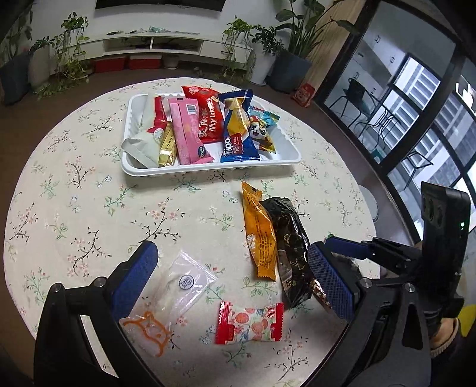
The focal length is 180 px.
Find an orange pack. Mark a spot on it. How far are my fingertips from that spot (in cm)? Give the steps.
Where the fingertips would meet: pixel (231, 238), depth ≈ 13.1 cm
Orange pack: pixel (258, 232), depth ≈ 23.0 cm
Ahead = object depth − fingertip depth = 23.0 − 13.1 = 9.9 cm
Right of the fingertips ≈ 3.4 cm
Down from the fingertips ≈ 1.9 cm
Straight-line distance = √(ahead² + right² + down²) = √(9.9² + 3.4² + 1.9²) = 10.6 cm
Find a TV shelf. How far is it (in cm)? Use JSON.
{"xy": [155, 48], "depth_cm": 126.7}
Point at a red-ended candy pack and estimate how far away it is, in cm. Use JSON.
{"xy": [249, 323], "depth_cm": 17.1}
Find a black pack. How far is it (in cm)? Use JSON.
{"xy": [290, 244], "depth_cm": 22.0}
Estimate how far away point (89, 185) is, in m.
0.203
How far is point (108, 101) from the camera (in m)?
0.312
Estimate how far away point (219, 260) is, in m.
0.211
